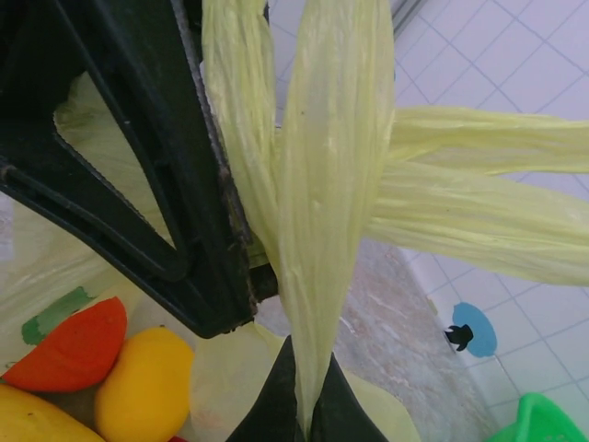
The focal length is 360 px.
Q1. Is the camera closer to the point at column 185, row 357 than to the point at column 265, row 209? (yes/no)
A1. no

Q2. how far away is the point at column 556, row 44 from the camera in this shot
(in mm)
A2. 527 mm

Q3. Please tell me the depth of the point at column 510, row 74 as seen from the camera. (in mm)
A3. 573 mm

